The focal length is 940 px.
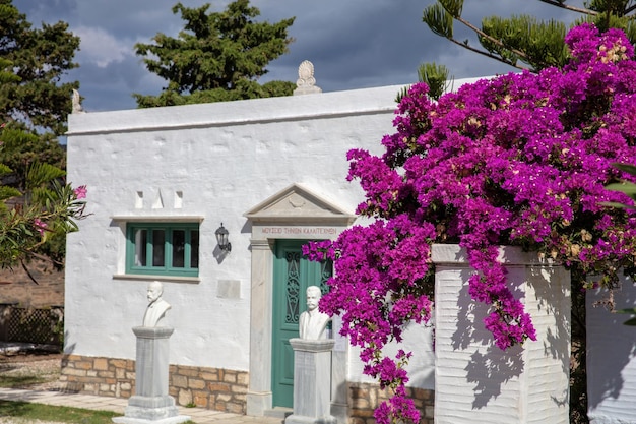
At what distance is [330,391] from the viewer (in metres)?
11.0

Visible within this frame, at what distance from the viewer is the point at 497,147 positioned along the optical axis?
5.07 metres

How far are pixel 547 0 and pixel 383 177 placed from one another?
140 inches

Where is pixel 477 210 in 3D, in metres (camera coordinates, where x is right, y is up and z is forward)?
(0.82, 0.01, 4.86)

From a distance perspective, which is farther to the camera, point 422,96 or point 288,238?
point 288,238

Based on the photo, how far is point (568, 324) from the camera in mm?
5156

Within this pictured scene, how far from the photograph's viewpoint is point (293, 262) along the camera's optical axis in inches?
464

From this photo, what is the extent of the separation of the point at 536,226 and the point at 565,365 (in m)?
0.96

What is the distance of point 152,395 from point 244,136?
3422mm

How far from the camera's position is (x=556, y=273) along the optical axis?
4.98 meters

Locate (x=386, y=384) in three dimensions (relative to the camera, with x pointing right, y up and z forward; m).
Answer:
(0.41, -1.04, 5.65)

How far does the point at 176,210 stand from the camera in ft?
41.5

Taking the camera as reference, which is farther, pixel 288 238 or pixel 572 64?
pixel 288 238

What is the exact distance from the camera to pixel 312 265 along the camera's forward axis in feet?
38.0

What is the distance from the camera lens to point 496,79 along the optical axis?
18.5 ft

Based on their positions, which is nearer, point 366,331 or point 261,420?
point 366,331

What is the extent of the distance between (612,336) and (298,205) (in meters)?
6.32

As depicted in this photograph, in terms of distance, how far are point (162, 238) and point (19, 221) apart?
339 centimetres

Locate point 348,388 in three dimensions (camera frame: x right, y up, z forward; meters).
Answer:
(0.36, -2.07, 11.02)

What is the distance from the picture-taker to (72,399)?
12953 mm

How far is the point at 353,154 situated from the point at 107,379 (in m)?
8.43
